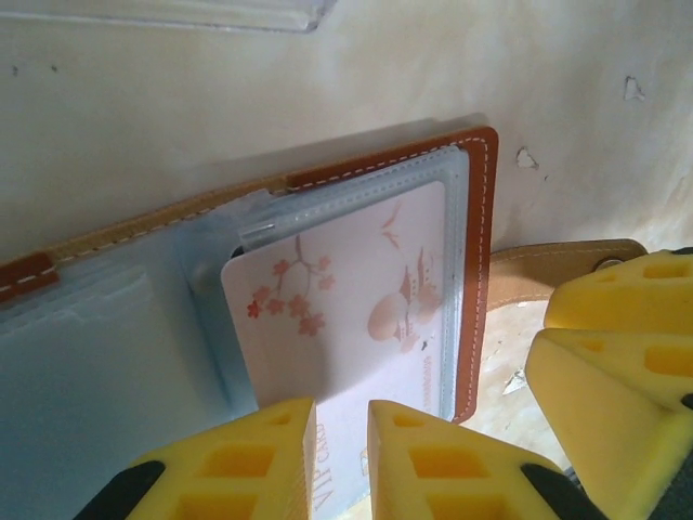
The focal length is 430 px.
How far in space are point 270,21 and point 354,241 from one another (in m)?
0.043

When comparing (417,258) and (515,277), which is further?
(515,277)

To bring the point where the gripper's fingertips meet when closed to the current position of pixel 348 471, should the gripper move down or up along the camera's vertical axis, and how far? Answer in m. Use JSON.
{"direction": "down", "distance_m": 0.023}

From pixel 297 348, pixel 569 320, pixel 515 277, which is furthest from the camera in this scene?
pixel 515 277

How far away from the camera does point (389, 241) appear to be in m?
0.092

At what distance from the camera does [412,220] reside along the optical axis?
0.306 ft

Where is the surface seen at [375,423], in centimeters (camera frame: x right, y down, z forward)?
(0.7, 2.9, 7.8)

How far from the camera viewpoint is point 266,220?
0.077 m

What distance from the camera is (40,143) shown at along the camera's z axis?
64 mm

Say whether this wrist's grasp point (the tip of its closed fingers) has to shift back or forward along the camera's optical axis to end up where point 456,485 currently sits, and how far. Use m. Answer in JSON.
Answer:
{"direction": "back", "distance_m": 0.035}

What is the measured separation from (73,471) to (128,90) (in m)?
0.071

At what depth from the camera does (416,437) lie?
0.236ft

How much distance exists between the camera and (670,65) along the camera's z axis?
146mm

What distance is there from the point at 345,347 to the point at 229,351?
0.086ft

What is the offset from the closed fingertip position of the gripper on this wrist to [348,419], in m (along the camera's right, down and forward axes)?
(0.001, 0.005, 0.013)

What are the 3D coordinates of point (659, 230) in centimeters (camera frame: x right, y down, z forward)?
(14.9, -1.6, 19.5)

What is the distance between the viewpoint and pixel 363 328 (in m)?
0.098

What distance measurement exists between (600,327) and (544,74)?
71 millimetres

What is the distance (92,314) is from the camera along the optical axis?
7.4cm

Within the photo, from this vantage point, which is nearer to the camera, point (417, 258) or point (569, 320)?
point (417, 258)

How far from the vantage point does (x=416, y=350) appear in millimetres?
113

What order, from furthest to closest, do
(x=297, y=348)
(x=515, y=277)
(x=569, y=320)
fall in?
(x=515, y=277), (x=569, y=320), (x=297, y=348)

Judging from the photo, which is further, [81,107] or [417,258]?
[417,258]

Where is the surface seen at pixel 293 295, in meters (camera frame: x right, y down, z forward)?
(-0.009, 0.006, 0.083)

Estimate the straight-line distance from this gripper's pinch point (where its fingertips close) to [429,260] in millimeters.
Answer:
42

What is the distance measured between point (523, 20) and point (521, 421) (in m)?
0.166
